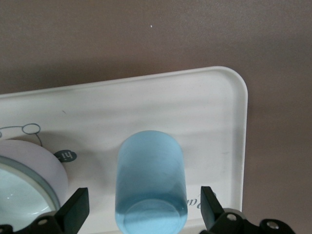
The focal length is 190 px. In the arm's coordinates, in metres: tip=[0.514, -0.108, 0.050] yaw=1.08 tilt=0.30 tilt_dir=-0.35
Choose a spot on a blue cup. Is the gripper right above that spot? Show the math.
Blue cup: at (151, 183)
Going straight down, the gripper lands at: (145, 190)
Gap right in the picture ≈ 0.006 m
Gap up in the picture ≈ 0.026 m
Picture right, in the arm's axes = (cos(yaw), sin(yaw)) = (cos(1.08), sin(1.08)) = (0.471, 0.882)
Picture up, in the arm's axes = (-sin(yaw), cos(yaw)) = (-0.882, 0.471)
Move = gap right · picture right + gap up · picture up = 0.006 · (0.471, 0.882) + 0.026 · (-0.882, 0.471) = (-0.020, 0.018) m
Target = tip + move = (0.514, -0.108) + (-0.020, 0.018) = (0.494, -0.090) m
Length of the move = √((-0.020)² + 0.018²) = 0.027 m
Lined up (within 0.02 m)? 0.027 ≥ 0.02, so no
